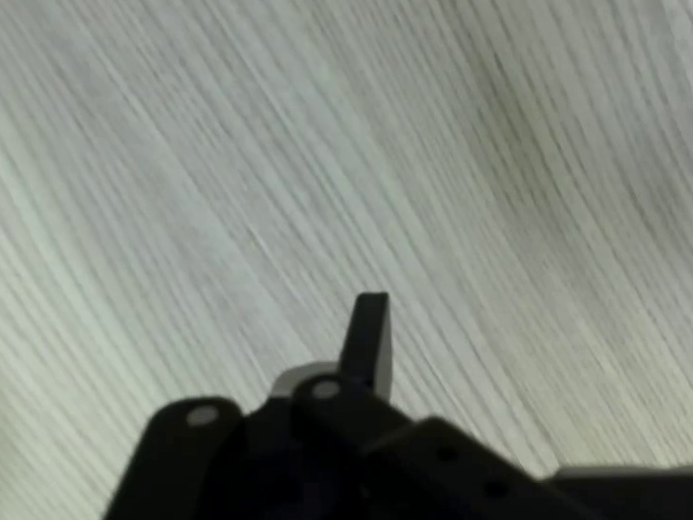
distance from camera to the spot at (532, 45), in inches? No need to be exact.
7

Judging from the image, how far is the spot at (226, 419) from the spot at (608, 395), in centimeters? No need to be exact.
14

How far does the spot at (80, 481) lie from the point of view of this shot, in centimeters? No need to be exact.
28

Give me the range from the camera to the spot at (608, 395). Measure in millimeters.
209

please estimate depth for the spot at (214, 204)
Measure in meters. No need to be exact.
0.22

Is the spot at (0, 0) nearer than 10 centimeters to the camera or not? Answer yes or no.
No

